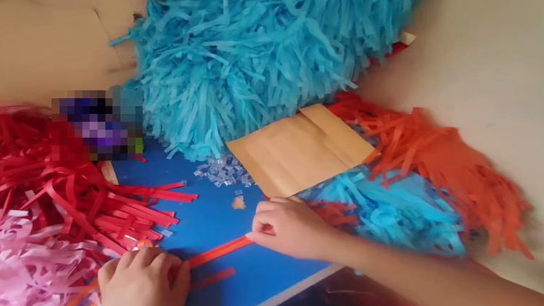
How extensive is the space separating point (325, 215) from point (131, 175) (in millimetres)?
339

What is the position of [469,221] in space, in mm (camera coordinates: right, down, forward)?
(292, 138, 438)

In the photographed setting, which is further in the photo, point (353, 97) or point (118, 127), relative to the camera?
point (353, 97)

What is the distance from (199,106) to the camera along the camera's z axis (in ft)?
1.230

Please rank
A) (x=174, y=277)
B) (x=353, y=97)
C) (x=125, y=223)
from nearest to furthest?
(x=174, y=277) < (x=125, y=223) < (x=353, y=97)

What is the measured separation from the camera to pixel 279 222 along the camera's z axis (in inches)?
12.54

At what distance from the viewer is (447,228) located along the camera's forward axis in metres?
0.420

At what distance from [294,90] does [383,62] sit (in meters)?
0.199

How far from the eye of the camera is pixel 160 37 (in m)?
0.359

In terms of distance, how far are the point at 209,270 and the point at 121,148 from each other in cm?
30.8

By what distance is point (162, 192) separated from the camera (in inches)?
14.27

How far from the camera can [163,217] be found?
34.0 centimetres

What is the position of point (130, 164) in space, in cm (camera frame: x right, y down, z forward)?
(-26.9, 3.1, 38.7)

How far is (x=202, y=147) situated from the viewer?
0.431 meters

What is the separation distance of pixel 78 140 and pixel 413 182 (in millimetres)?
624

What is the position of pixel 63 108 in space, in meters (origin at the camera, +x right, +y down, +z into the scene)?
(-0.397, -0.111, 0.351)

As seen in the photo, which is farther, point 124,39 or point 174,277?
point 124,39

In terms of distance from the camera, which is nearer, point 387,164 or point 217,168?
point 217,168

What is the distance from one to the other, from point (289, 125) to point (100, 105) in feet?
1.219

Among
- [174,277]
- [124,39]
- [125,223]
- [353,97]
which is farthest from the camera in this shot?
[353,97]

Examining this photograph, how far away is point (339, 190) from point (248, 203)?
0.157m

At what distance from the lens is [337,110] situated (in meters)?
0.529

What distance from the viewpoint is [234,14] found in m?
0.335
